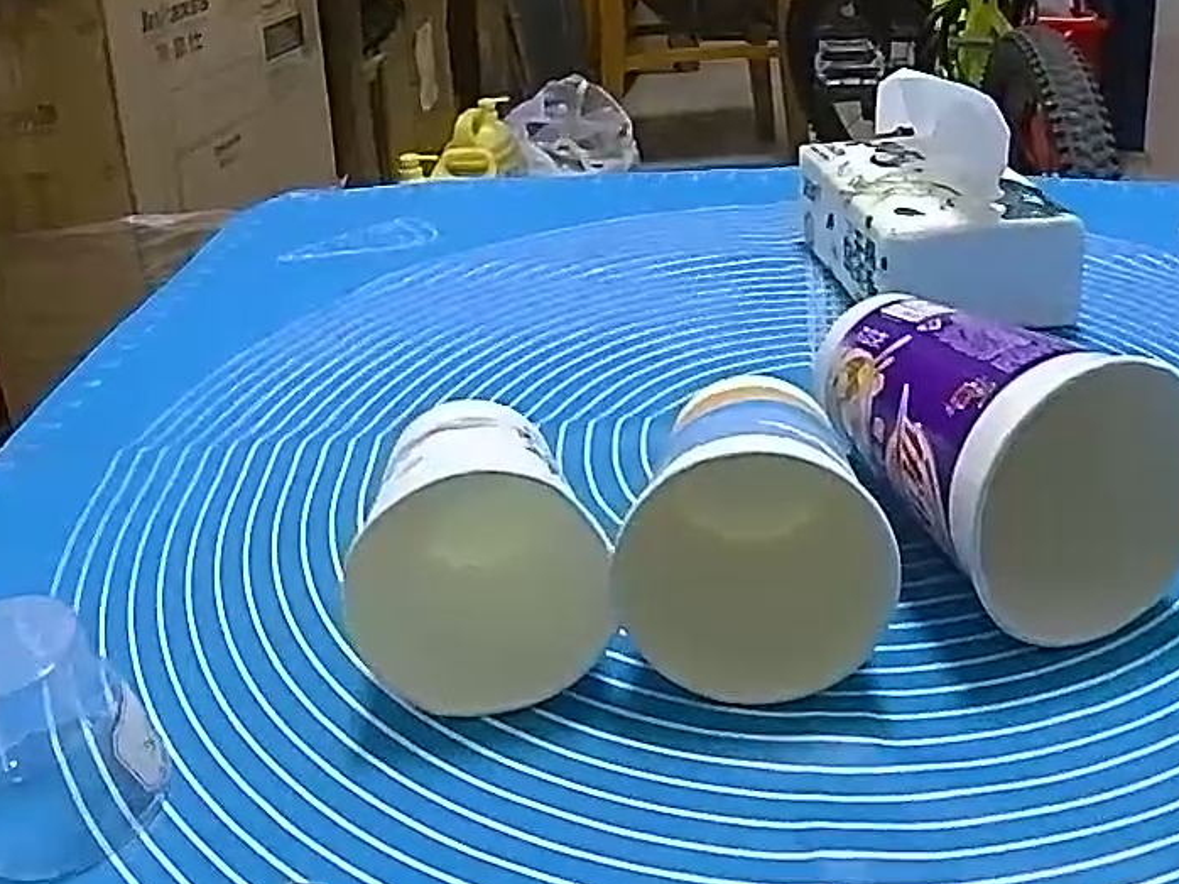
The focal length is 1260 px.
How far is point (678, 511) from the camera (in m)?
0.296
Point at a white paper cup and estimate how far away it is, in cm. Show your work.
Location: (480, 600)
Opposite edges: (347, 640), (577, 500)
Size in the image = √((577 − 347)² + (640 − 500)²) = 269 px
Physical size ≈ 6.7 cm
Distance from the camera = focal length × physical size ÷ size in the image = 1260 × 6.7 ÷ 269 = 31.4 cm
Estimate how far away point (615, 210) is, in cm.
65.5
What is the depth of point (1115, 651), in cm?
33.7
